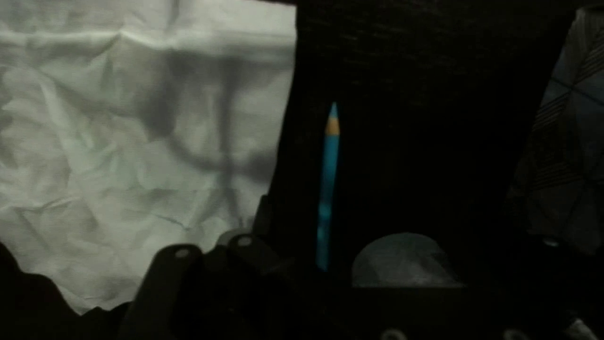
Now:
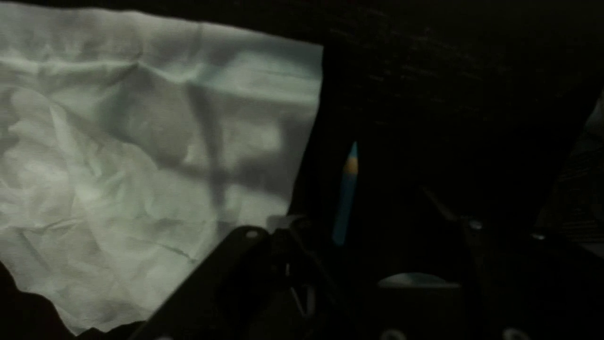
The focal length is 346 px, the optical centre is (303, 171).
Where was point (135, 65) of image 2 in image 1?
[118, 35]
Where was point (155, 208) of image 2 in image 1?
[147, 179]
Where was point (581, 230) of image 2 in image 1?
[554, 174]
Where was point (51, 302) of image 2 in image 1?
[53, 282]
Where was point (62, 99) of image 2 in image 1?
[51, 71]
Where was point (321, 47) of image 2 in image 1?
[294, 7]
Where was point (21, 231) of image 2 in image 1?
[20, 211]
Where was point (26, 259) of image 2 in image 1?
[27, 239]
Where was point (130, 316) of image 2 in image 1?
[131, 293]
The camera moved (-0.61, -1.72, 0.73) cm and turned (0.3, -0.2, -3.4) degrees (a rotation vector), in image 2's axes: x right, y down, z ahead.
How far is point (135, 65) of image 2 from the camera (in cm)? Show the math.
Same point in image 1: (118, 35)
Lens distortion: small
With the camera's turn undone = (118, 35) rotated by (-0.3, 0.2, 3.4) degrees = (128, 27)
Disparity in y = 27 − 65 = -38 px
Pixels from centre = 27 − 171 = -144 px
Depth = (focal length × move down − pixels from centre × move ahead) / disparity = (346 × (-1.72) − (-144) × 0.73) / (-38) = (-595.12 − (-105.12)) / (-38) = -490 / (-38) = 12.9 cm
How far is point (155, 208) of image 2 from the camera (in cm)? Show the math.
Same point in image 1: (147, 179)
Lens distortion: small
With the camera's turn undone = (147, 179) rotated by (-0.3, 0.2, 3.4) degrees = (148, 172)
Disparity in y = 172 − 208 = -36 px
Pixels from centre = 172 − 171 = 1 px
Depth = (focal length × move down − pixels from centre × move ahead) / disparity = (346 × (-1.72) − 1 × 0.73) / (-36) = (-595.12 − 0.73) / (-36) = -595.85 / (-36) = 16.6 cm
